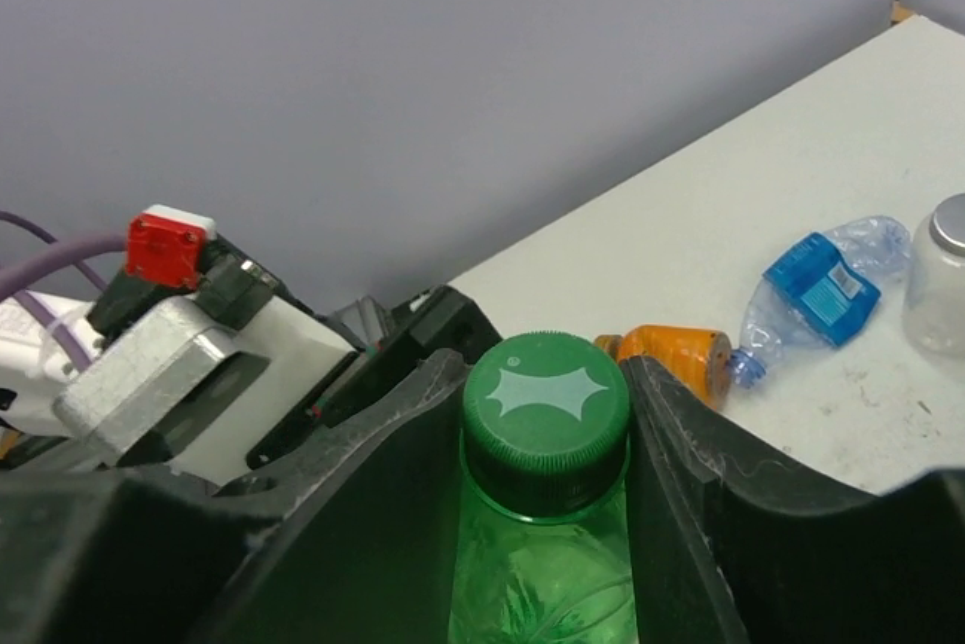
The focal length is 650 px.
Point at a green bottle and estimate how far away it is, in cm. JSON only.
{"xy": [541, 583], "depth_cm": 12.3}
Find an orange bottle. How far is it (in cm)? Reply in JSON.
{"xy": [690, 350], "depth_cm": 52.5}
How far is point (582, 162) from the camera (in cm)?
76.6
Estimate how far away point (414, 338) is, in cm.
21.2
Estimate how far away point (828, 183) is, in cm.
65.9
